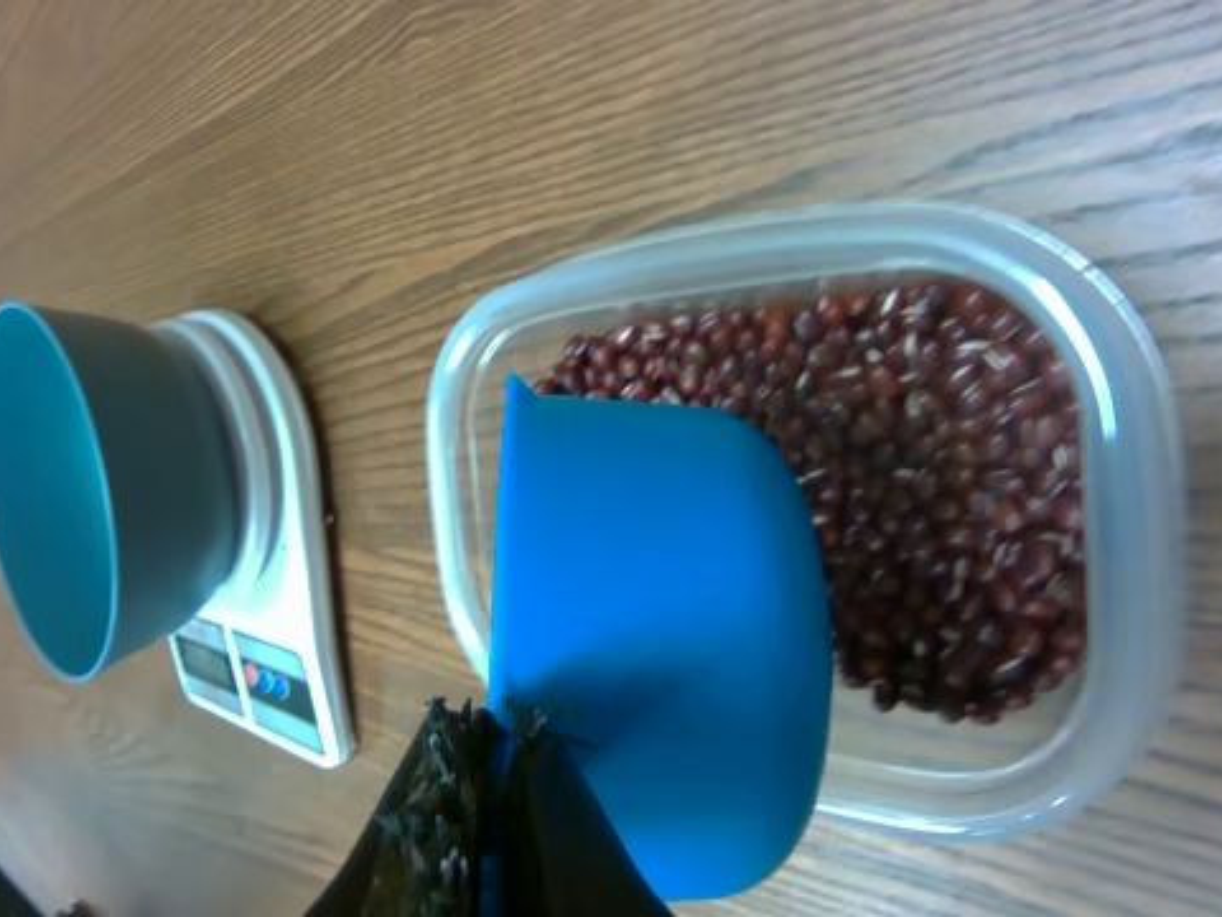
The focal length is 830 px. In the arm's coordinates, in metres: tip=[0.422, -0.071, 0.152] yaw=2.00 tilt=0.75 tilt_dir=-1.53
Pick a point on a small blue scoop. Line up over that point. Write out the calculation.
Small blue scoop: pixel (660, 648)
Spot straight below the gripper: (593, 708)
Gap right in the picture ≈ 0.006 m
Gap up in the picture ≈ 0.007 m
Picture right, in the arm's axes = (cos(yaw), sin(yaw)) = (cos(2.00), sin(2.00)) = (-0.416, 0.909)
Picture up, in the arm's axes = (-sin(yaw), cos(yaw)) = (-0.909, -0.416)
Move = gap right · picture right + gap up · picture up = 0.006 · (-0.416, 0.909) + 0.007 · (-0.909, -0.416) = (-0.009, 0.003) m
New position = tip + move = (0.422, -0.071) + (-0.009, 0.003) = (0.413, -0.068) m
Distance to move = √((-0.009)² + 0.003²) = 0.009 m
Already lined up (within 0.02 m)? 0.009 < 0.02, so yes
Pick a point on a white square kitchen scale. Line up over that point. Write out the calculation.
White square kitchen scale: pixel (253, 650)
Spot straight below the gripper: (593, 708)
Gap right in the picture ≈ -0.302 m
Gap up in the picture ≈ -0.119 m, after correcting for the viewing angle (in raw pixels, the point is above the landing spot)
Picture right, in the arm's axes = (cos(yaw), sin(yaw)) = (cos(2.00), sin(2.00)) = (-0.416, 0.909)
Picture up, in the arm's axes = (-sin(yaw), cos(yaw)) = (-0.909, -0.416)
Move = gap right · picture right + gap up · picture up = -0.302 · (-0.416, 0.909) + (-0.119) · (-0.909, -0.416) = (0.234, -0.225) m
New position = tip + move = (0.422, -0.071) + (0.234, -0.225) = (0.656, -0.296) m
Distance to move = √(0.234² + (-0.225)²) = 0.325 m
Already lined up (within 0.02 m)? 0.325 ≥ 0.02, so no
